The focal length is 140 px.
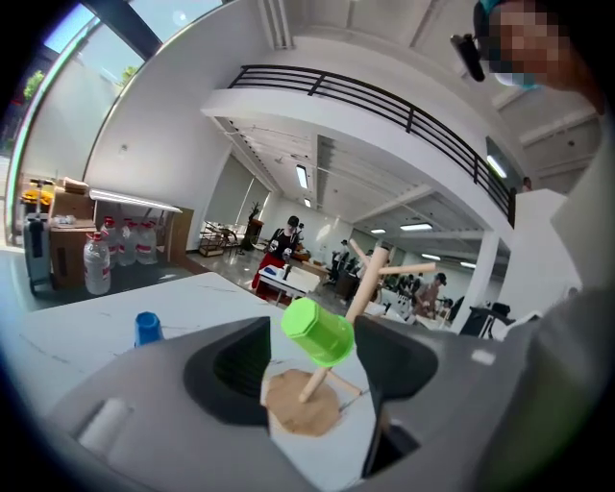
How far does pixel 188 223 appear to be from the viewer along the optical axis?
2433 mm

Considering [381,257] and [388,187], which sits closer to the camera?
[381,257]

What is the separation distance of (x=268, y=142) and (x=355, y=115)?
2069 mm

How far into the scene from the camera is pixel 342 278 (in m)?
3.996

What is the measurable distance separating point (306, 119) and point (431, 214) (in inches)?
130.15

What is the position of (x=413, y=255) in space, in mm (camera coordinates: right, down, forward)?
(3806, 361, 4800)

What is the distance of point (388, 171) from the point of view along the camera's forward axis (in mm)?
2211

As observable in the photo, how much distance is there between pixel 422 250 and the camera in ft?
15.048

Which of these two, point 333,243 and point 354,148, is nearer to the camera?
point 354,148

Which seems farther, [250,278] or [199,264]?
[250,278]

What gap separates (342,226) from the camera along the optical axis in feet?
16.223

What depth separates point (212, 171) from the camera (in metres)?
2.562

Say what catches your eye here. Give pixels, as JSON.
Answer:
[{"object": "green cup", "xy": [317, 332]}]

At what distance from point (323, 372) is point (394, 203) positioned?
3498 mm

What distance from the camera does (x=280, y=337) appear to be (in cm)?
39.6

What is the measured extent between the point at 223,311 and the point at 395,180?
119.59 inches

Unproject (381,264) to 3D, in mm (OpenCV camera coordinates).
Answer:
(91, 26, 182)

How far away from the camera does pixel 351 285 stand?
3768 millimetres
